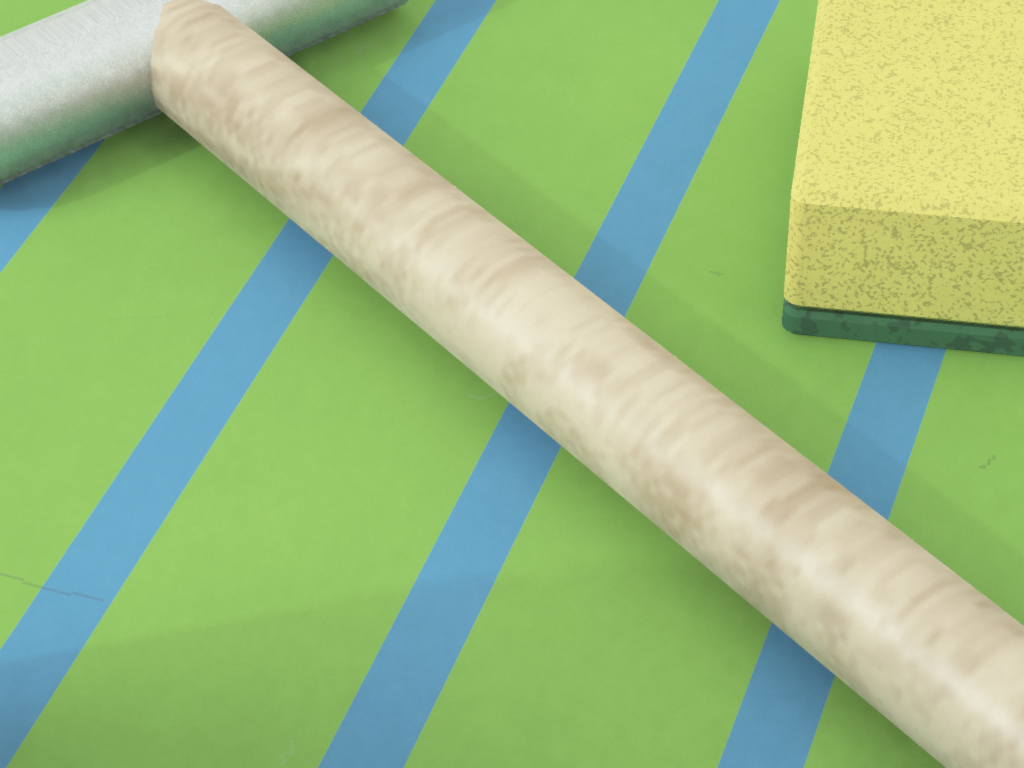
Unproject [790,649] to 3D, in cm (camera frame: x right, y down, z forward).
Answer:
(4.6, 4.4, 41.4)

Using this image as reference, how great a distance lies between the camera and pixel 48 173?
1.686 ft

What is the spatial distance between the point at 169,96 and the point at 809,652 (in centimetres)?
18.6

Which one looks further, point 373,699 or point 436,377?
point 436,377

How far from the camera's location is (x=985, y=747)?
0.374 metres

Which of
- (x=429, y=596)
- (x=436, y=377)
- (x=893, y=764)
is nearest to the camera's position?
(x=893, y=764)

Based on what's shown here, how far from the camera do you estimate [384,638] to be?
0.418 m

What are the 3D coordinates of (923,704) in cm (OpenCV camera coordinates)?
(6.2, 4.9, 38.2)

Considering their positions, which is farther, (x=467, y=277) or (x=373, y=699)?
(x=467, y=277)

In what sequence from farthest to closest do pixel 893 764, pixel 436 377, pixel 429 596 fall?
pixel 436 377, pixel 429 596, pixel 893 764

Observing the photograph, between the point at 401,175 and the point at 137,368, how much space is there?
61mm

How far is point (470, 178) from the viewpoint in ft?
1.674

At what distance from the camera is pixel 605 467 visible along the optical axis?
1.404ft

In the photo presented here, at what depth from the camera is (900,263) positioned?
1.497ft

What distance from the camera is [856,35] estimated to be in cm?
48.6

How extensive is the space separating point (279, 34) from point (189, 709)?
6.83 inches

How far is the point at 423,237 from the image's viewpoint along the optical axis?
45.8cm

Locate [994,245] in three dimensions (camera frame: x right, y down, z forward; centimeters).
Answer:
(8.6, -2.5, 45.0)

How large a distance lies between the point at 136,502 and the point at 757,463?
111 millimetres

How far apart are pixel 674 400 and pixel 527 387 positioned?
0.030 meters

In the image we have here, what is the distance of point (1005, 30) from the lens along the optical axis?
1.597 ft

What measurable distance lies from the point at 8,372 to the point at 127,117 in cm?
7.0

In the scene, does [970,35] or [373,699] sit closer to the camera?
[373,699]
